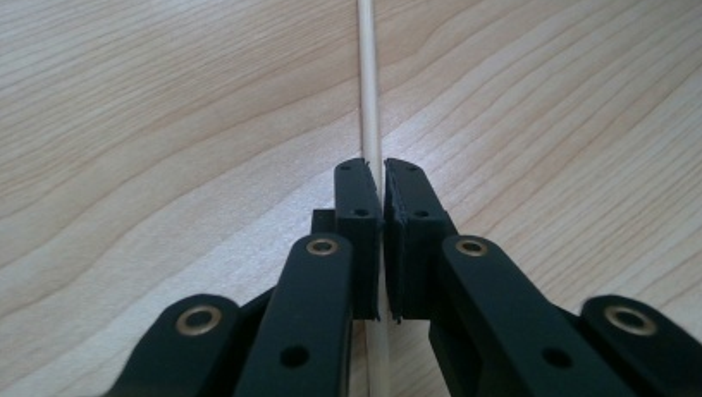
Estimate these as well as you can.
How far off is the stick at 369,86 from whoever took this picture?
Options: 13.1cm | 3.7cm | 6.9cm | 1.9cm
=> 13.1cm
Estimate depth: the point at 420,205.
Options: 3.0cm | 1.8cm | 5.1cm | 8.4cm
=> 8.4cm
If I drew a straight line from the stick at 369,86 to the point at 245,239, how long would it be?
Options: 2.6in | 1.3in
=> 2.6in
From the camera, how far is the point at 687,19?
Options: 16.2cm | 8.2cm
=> 16.2cm
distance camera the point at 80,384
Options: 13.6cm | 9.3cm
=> 9.3cm
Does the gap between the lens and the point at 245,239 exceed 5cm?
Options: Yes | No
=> Yes
